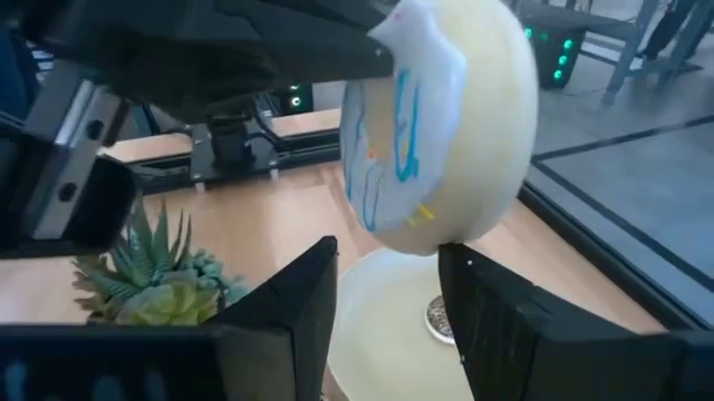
[request] In the end effector's frame, what is the left/right and up/down move toward the white-iced donut? Give it in m. Count right and down as positive.
[reply] [0.010, -0.041]
[request] In the end effector's frame, what is the left/right and up/down move toward the small potted succulent? Give it in m. Use signs: + is right and down.
[reply] [-0.164, 0.105]
[request] What's the along-axis gap between the gripper tips and the small potted succulent? Give it in m.
[reply] 0.143
